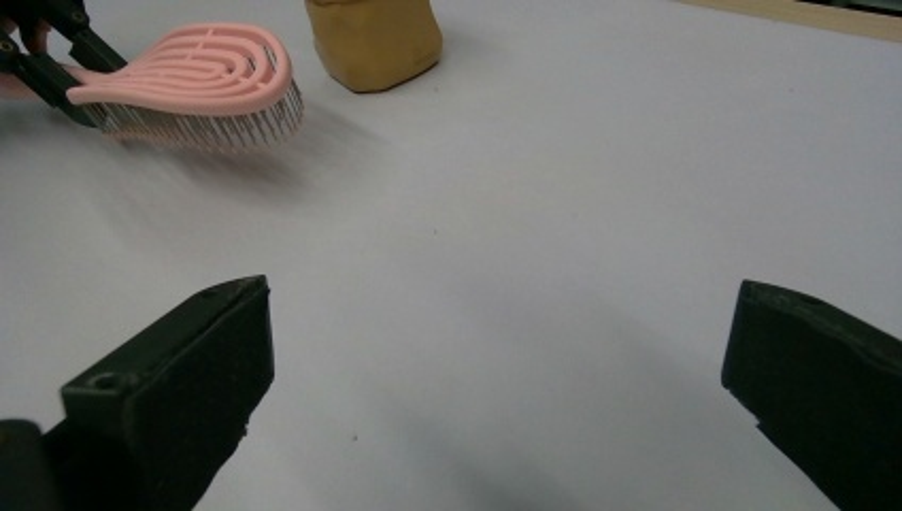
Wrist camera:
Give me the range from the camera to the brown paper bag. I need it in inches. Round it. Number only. 11
